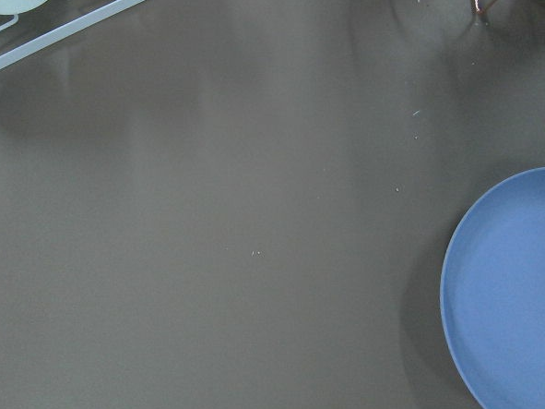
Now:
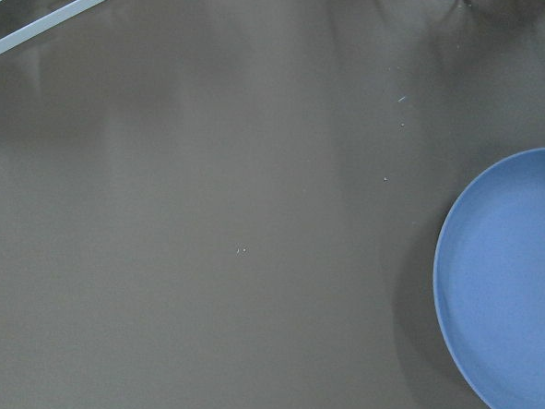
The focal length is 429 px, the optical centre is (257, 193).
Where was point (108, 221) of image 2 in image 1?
[129, 219]
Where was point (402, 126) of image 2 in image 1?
[416, 139]
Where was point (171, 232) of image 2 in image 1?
[188, 232]
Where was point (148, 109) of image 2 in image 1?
[170, 113]
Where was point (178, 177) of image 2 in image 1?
[197, 180]
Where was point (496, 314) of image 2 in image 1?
[500, 325]
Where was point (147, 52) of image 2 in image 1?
[172, 57]
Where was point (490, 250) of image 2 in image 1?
[496, 263]
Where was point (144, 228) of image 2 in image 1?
[163, 227]
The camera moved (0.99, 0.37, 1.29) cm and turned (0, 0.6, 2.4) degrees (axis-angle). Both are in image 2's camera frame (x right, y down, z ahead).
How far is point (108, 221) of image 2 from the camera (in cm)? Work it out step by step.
In image 1: (129, 219)
Lens distortion: small
Without the rotation = (129, 219) rotated by (0, -0.6, -2.4) degrees = (125, 225)
Parallax in x = 125 - 108 = 17 px
Pixels from centre = 125 - 257 = -132 px
Depth = (focal length * move right - pixels from centre * move ahead) / parallax = (429 * 0.99 - (-132) * 1.29) / 17 = (424.71 - (-170.28)) / 17 = 594.99 / 17 = 35.0 cm
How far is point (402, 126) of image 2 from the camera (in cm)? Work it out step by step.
In image 1: (416, 139)
Lens distortion: small
Without the rotation = (416, 139) rotated by (0, -0.6, -2.4) degrees = (409, 133)
Parallax in x = 409 - 402 = 7 px, too small to triangulate
Depth by eye ~ 37.2 cm
